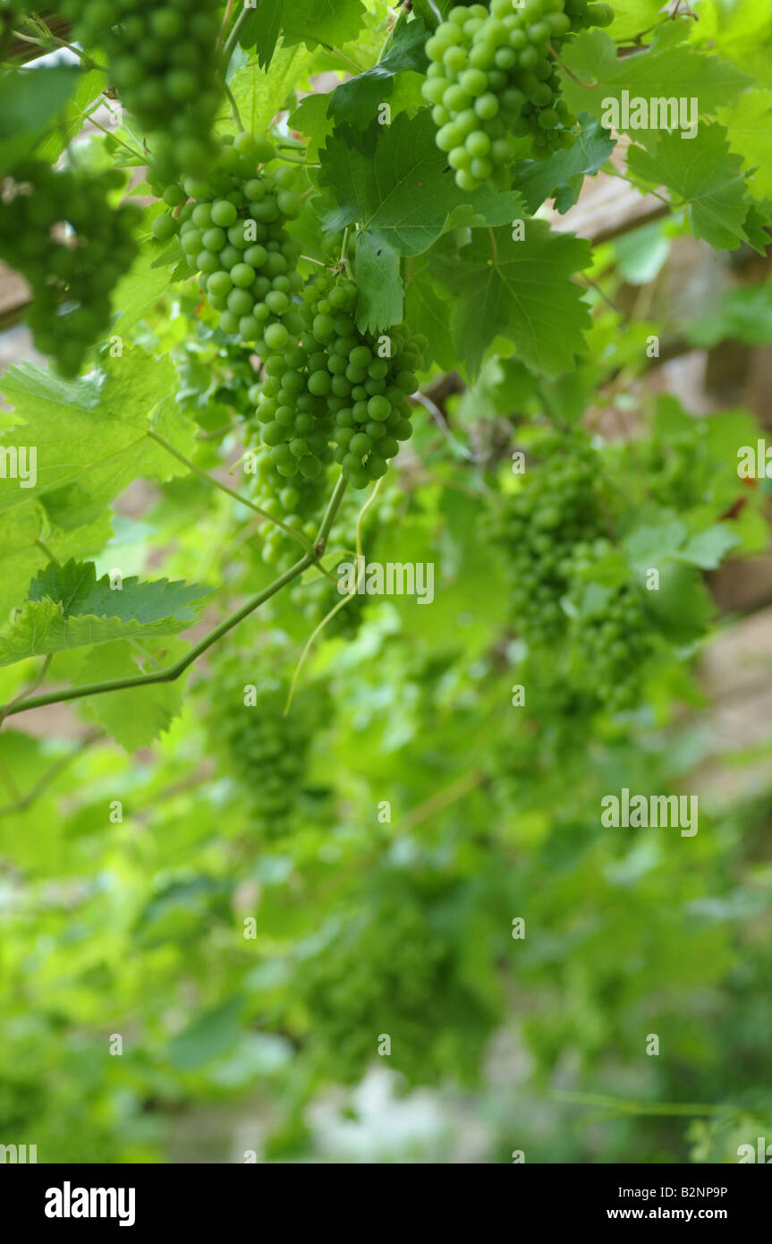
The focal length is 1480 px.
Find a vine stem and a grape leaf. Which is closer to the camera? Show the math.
Vine stem: pixel (335, 608), depth: about 77.4 cm
Grape leaf: pixel (402, 187), depth: about 64.9 cm
Comparison: 64.9 < 77.4
Closer: grape leaf
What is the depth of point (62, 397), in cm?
75.6
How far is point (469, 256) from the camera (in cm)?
73.7
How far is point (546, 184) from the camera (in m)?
0.70
